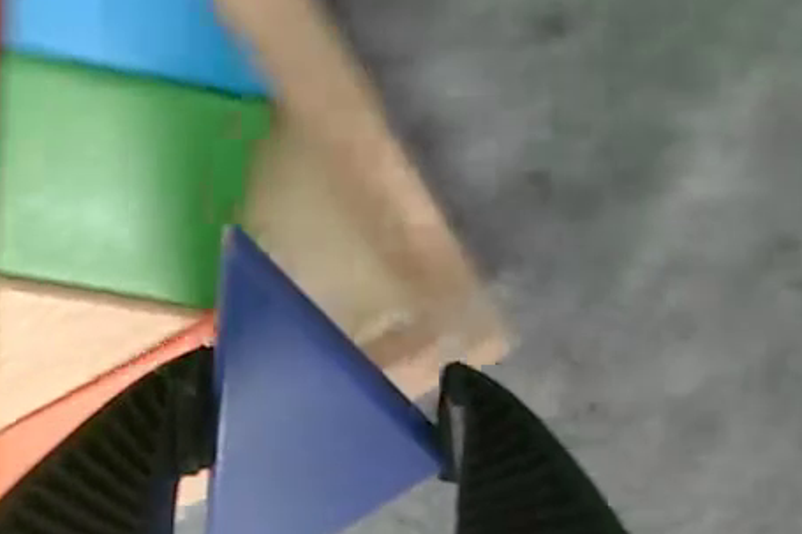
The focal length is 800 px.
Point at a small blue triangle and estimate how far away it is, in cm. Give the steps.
Location: (319, 445)
Endpoints: (219, 415), (430, 427)
Size in the image = sqrt((430 - 219)^2 + (427 - 415)^2) = 211 px
True size ≈ 3.1 cm
Distance = focal length * true size / size in the image = 800 * 3.1 / 211 = 11.8 cm
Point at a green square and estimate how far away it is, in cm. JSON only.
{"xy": [118, 171], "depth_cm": 12.6}
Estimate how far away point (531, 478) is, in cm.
9.8
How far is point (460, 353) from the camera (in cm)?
15.0
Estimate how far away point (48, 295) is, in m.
0.137
